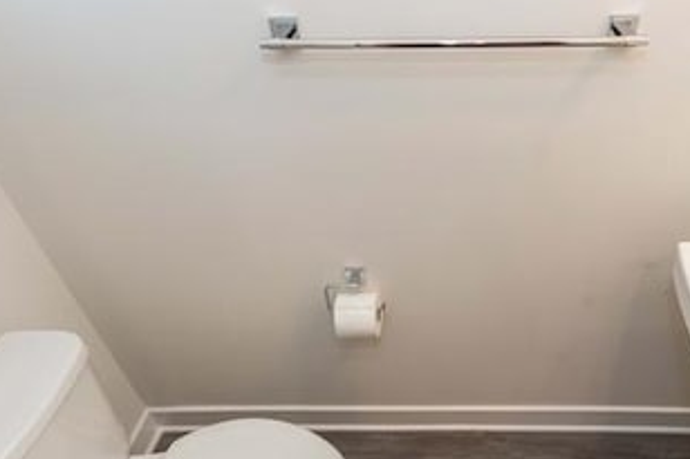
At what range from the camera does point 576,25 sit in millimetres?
981

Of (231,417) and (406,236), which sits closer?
(406,236)

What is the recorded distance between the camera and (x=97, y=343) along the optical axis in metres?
1.71

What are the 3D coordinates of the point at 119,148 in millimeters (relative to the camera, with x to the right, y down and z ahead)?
(-458, -167, 1325)

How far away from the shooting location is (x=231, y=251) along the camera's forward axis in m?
1.46

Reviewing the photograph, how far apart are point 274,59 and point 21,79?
506mm

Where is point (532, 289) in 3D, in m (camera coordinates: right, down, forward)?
(0.49, 0.16, 1.38)

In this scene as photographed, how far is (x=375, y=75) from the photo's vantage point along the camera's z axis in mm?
1119

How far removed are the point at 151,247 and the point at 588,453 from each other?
4.51 ft

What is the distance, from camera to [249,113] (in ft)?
3.98

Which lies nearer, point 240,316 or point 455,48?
point 455,48

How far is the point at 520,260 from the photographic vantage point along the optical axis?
4.37 feet

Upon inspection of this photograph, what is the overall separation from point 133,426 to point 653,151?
5.48 ft

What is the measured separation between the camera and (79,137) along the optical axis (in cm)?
133

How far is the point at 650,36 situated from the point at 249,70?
0.76 m

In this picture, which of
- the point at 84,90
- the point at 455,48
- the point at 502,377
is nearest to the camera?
the point at 455,48

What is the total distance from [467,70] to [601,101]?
0.28 m

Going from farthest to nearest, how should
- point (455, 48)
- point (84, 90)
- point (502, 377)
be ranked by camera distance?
point (502, 377)
point (84, 90)
point (455, 48)

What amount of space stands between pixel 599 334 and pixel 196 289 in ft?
3.56

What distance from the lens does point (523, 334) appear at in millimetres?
1485

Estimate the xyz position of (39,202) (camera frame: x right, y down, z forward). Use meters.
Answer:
(-0.67, -0.06, 1.45)

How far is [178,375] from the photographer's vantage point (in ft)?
5.93
